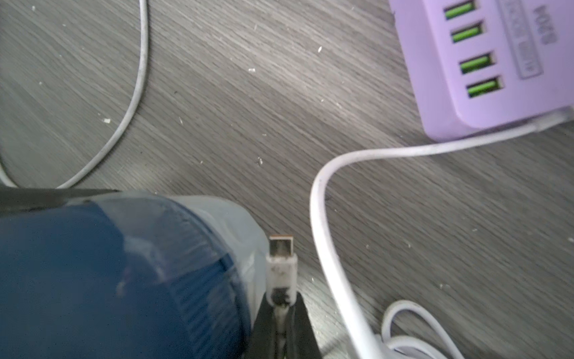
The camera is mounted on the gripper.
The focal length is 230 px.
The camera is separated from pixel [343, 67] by 5.0 in.
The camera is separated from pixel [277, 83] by 5.4 in.
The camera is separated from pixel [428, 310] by 4.7 in.
